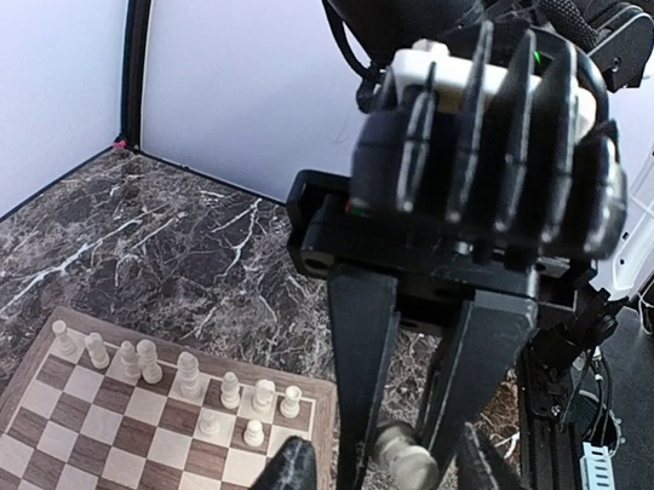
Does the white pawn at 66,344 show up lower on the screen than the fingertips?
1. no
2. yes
1.
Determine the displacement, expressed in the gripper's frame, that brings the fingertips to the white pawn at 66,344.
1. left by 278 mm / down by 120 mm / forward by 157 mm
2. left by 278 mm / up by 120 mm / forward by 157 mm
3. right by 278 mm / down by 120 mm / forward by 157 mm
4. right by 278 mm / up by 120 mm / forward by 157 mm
1.
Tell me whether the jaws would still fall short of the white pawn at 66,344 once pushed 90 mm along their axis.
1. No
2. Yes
2.
